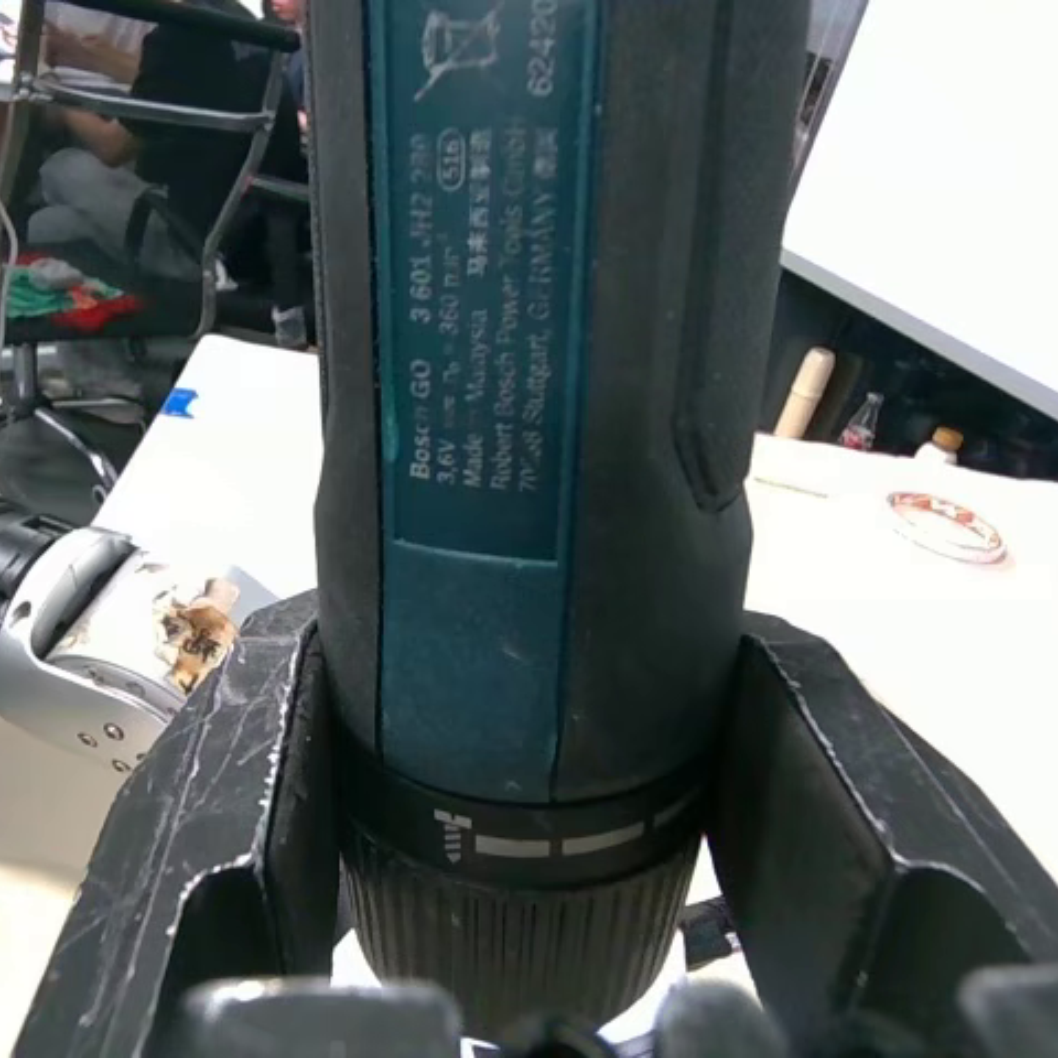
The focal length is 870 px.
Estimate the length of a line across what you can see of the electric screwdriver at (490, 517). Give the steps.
Actual size ≈ 3.4 cm
Opposite edges: (318, 517), (748, 517)
Size in pixels = 748 - 318 = 430 px
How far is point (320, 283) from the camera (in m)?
0.065
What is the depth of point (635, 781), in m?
0.071
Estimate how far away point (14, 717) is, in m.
0.220
